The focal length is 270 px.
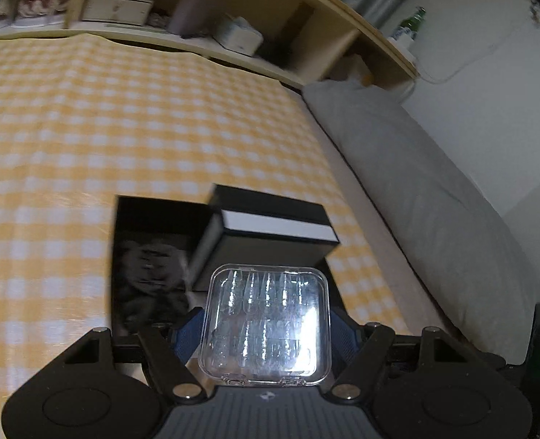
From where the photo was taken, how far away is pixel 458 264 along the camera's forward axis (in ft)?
1.399

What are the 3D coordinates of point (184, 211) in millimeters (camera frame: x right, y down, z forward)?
(-76, -8, 230)

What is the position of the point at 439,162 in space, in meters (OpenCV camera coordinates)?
(0.446, -0.162, 0.598)

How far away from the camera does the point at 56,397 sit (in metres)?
0.040

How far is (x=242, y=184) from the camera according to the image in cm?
37.6

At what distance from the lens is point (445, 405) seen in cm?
4.2

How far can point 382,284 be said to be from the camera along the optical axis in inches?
16.24

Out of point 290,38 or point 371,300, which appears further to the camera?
point 290,38

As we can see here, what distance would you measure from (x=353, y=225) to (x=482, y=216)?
0.368 meters

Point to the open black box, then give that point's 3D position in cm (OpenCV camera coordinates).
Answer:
(126,217), at (-12.3, -0.4, 20.8)

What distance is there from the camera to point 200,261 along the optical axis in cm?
22.0

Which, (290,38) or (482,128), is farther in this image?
(290,38)

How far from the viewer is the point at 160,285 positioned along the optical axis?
7.27 inches

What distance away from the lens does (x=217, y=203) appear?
0.662ft

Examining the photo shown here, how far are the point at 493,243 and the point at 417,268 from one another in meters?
0.207

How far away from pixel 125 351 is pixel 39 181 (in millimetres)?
259

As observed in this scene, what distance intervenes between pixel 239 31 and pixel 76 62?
0.438 meters

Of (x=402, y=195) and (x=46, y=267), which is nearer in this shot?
(x=46, y=267)
